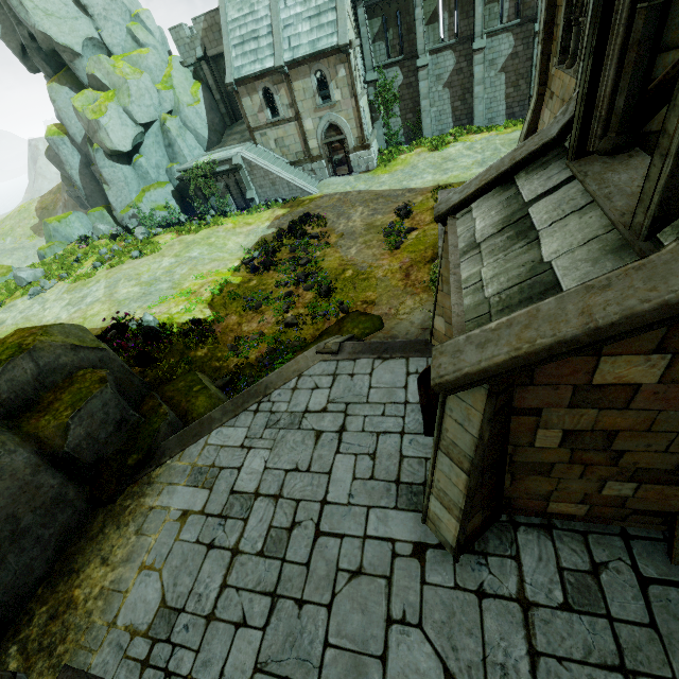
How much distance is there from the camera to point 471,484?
4.50 m

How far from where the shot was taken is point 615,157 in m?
4.39

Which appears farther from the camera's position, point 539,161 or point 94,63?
point 94,63

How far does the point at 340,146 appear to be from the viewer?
26.7m

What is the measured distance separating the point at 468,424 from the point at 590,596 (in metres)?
3.58

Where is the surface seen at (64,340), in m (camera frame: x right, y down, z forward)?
(-7.66, 0.01, 9.45)

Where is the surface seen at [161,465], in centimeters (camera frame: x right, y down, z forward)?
(-464, 328, 887)

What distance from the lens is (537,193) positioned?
16.3 ft

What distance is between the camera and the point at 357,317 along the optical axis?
1289 centimetres

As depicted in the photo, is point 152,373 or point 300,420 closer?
point 300,420

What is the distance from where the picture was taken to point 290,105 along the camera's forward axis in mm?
23766

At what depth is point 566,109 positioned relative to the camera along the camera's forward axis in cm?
533

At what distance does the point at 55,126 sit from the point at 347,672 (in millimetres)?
40491

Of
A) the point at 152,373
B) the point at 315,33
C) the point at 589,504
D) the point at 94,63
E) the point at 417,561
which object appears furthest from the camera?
the point at 94,63

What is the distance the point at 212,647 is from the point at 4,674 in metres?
2.72

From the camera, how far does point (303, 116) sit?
78.9 ft

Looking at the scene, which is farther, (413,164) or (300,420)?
(413,164)

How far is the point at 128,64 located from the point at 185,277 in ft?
63.0

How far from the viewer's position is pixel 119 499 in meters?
8.43

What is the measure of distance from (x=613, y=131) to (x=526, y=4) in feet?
87.2

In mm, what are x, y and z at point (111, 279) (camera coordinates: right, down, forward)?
(-12998, -3424, 19391)

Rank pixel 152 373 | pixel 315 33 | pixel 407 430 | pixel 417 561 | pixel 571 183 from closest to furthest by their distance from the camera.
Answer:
pixel 571 183, pixel 417 561, pixel 407 430, pixel 152 373, pixel 315 33

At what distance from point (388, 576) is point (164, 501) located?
546 centimetres
